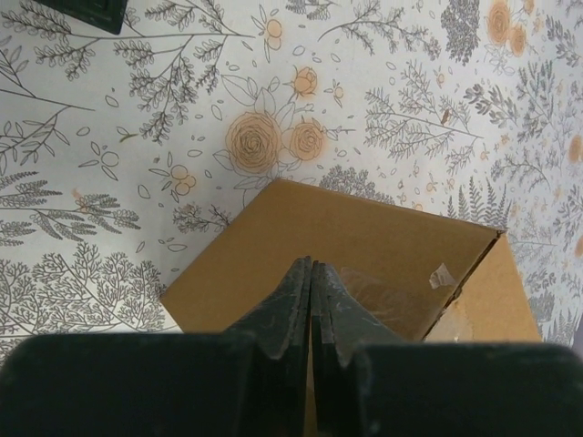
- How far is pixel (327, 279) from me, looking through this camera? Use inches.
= 4.6
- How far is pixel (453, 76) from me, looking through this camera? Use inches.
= 13.7
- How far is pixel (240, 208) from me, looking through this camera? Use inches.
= 10.2
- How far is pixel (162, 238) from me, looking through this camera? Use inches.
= 9.3
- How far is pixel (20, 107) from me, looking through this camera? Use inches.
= 7.4
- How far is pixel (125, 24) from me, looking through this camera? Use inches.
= 8.0
